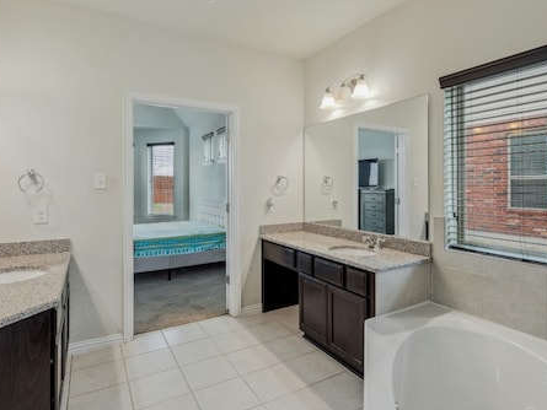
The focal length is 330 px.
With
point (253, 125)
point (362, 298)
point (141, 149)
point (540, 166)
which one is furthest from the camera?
point (141, 149)

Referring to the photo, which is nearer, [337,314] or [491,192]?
[491,192]

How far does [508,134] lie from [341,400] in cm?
185

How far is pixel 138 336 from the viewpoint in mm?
2896

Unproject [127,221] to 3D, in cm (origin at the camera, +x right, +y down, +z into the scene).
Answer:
(-118, 13, 276)

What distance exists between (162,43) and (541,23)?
8.82 ft

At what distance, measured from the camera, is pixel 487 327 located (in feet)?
6.00

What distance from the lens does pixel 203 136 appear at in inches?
228

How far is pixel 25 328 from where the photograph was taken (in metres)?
1.40

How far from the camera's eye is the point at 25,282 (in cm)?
177

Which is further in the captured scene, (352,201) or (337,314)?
(352,201)

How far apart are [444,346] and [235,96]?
2.66m

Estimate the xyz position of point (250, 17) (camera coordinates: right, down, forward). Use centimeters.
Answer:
(-19, -154, 274)

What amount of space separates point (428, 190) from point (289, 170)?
1.56 metres

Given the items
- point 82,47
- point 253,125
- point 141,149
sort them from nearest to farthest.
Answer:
point 82,47, point 253,125, point 141,149

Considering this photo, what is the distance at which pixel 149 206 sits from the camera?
6.33 m

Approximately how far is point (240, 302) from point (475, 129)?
248cm

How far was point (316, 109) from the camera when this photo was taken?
3430mm

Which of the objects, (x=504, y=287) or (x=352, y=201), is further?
(x=352, y=201)

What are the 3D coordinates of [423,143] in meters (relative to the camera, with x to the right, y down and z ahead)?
(1.07, -0.44, 2.32)

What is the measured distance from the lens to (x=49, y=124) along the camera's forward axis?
2508mm

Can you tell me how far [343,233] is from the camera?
3.08 meters

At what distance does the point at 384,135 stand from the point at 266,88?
135 cm
